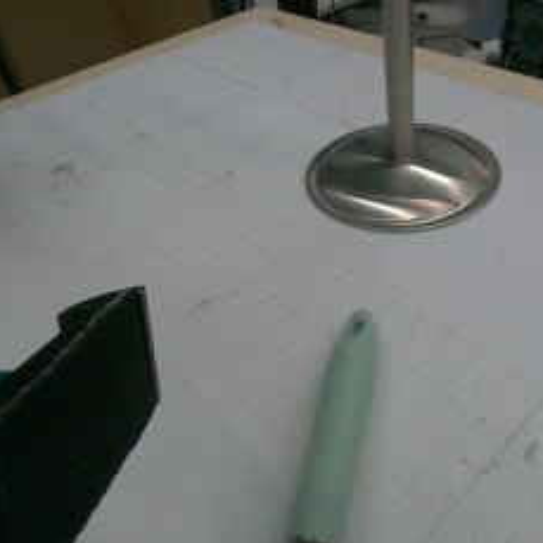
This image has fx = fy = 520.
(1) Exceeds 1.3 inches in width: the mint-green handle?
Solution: No.
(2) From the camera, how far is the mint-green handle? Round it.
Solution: Roughly 9 inches.
